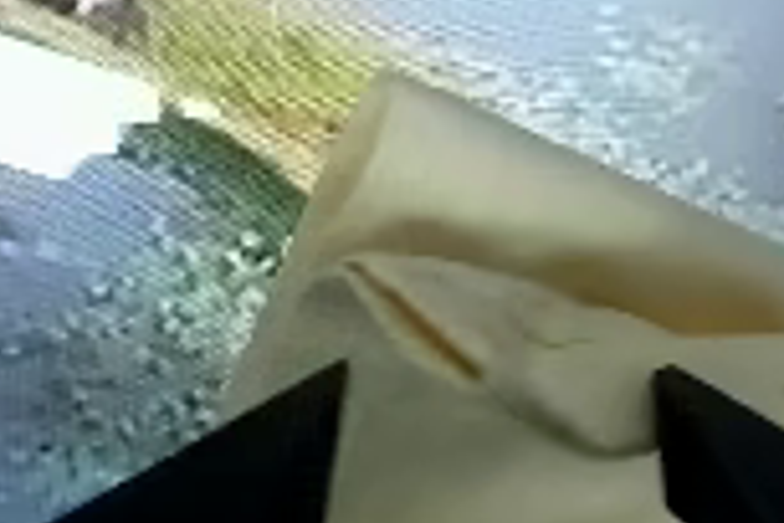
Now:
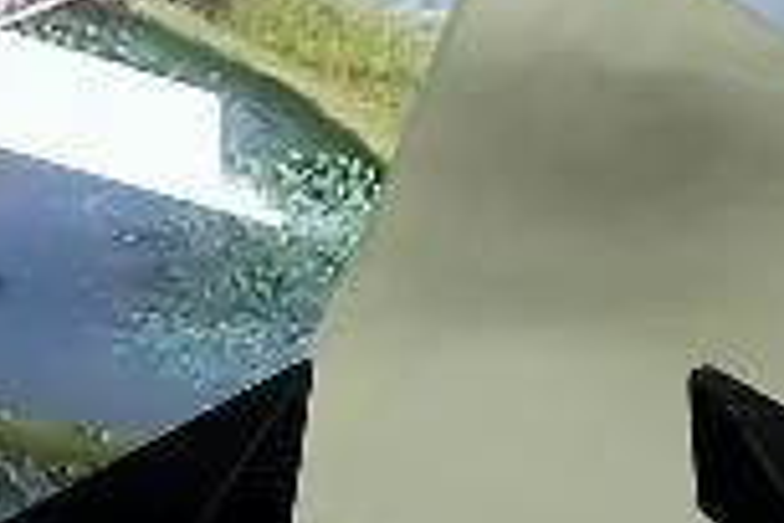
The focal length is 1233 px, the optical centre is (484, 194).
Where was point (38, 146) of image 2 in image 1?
out of view
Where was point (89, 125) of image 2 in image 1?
out of view
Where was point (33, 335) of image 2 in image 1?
out of view
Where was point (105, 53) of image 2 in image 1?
out of view
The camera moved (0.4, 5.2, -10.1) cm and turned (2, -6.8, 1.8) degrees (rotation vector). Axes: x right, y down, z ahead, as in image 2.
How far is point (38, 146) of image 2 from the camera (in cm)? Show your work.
Match in image 1: out of view, so can't triangulate
Depth by eye ~ 29.7 cm
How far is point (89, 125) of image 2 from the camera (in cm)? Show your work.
Match in image 1: out of view, so can't triangulate
Depth by eye ~ 29.7 cm
